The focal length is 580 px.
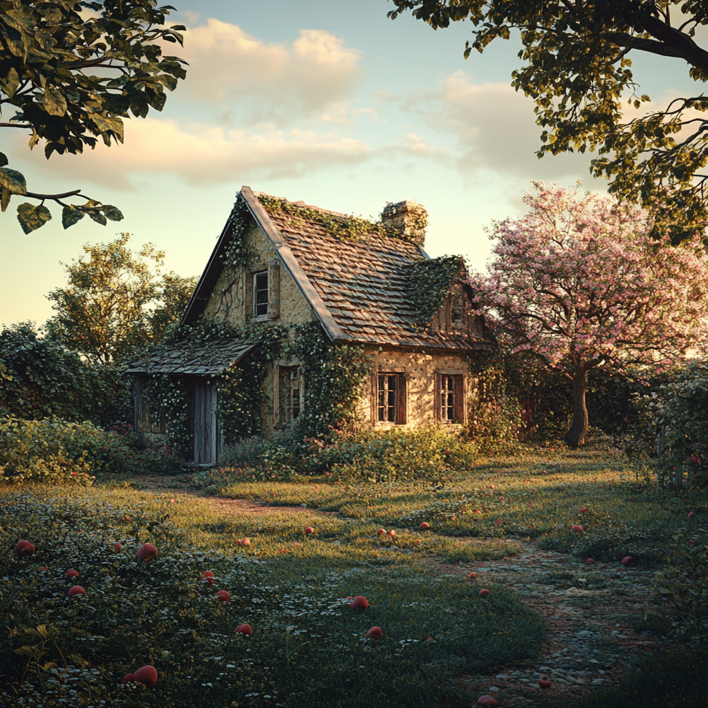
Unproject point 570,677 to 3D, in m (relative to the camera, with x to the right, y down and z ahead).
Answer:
(1.51, 2.25, 4.04)

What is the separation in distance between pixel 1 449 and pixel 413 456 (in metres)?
8.91

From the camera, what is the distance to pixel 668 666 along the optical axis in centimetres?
401

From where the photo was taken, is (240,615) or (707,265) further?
(707,265)

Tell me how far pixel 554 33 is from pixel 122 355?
22460 millimetres

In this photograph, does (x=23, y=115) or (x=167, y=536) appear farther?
(x=167, y=536)

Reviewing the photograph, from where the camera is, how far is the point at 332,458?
1373cm

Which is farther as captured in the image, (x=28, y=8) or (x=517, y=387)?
(x=517, y=387)

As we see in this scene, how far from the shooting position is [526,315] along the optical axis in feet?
61.0

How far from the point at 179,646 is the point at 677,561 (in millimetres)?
4933

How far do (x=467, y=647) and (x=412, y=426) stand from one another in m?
12.2

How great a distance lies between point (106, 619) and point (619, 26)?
803 centimetres

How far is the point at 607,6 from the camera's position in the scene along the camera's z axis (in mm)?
6797

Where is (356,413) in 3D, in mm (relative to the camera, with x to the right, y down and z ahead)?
(63, 1553, 15086)

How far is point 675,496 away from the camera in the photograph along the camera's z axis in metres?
9.64

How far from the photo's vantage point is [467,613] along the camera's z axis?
201 inches

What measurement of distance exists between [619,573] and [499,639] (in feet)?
8.29

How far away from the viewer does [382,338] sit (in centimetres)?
1544

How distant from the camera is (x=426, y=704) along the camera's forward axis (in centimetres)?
364

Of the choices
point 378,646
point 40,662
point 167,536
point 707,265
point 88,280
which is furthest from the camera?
point 88,280

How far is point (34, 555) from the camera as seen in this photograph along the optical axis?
17.3 feet

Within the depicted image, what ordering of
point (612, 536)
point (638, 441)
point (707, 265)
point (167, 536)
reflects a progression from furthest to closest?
point (707, 265) > point (638, 441) > point (612, 536) > point (167, 536)

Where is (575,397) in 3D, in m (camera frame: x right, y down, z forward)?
(7.40, 1.44, 19.41)
